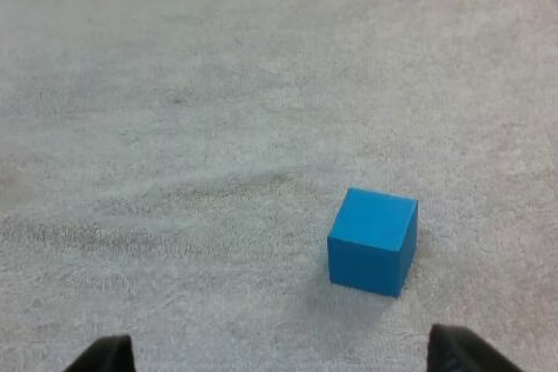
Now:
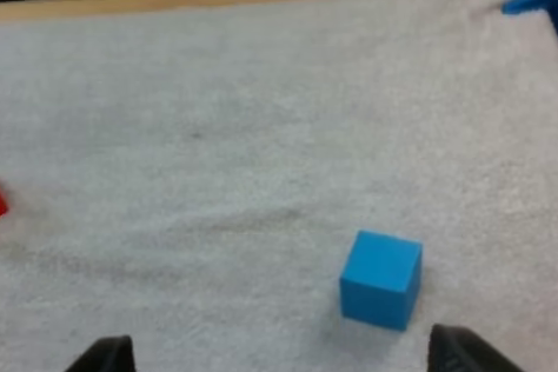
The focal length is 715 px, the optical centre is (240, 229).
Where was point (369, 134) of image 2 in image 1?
[360, 97]
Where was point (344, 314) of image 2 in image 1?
[332, 279]
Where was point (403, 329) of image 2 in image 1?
[396, 293]
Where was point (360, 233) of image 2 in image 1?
[350, 191]
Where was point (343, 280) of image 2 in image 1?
[331, 242]
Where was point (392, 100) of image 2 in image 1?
[385, 63]
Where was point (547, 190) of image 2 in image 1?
[553, 150]
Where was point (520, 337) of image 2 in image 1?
[525, 302]
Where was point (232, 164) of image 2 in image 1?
[214, 128]
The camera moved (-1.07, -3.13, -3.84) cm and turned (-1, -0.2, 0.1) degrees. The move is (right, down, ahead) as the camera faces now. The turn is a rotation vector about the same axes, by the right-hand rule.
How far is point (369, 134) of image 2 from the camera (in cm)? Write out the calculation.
Same point in image 1: (360, 97)
Lens distortion: small
Corrected for the turn = (360, 97) rotated by (1, 0.2, -0.1) degrees = (363, 84)
Disparity in y = 84 − 134 = -50 px
Pixels from centre = 84 − 229 = -145 px
Depth = (focal length × move down − pixels from centre × move ahead) ÷ disparity = (715 × (-3.13) − (-145) × (-3.84)) ÷ (-50) = (-2237.95 − 556.8) ÷ (-50) = -2794.75 ÷ (-50) = 55.9 cm
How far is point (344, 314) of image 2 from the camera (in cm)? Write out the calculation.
Same point in image 1: (332, 279)
Lens distortion: small
Corrected for the turn = (332, 279) rotated by (1, 0.2, -0.1) degrees = (335, 266)
Disparity in y = 266 − 314 = -48 px
Pixels from centre = 266 − 229 = 37 px
Depth = (focal length × move down − pixels from centre × move ahead) ÷ disparity = (715 × (-3.13) − 37 × (-3.84)) ÷ (-48) = (-2237.95 − (-142.08)) ÷ (-48) = -2095.87 ÷ (-48) = 43.7 cm
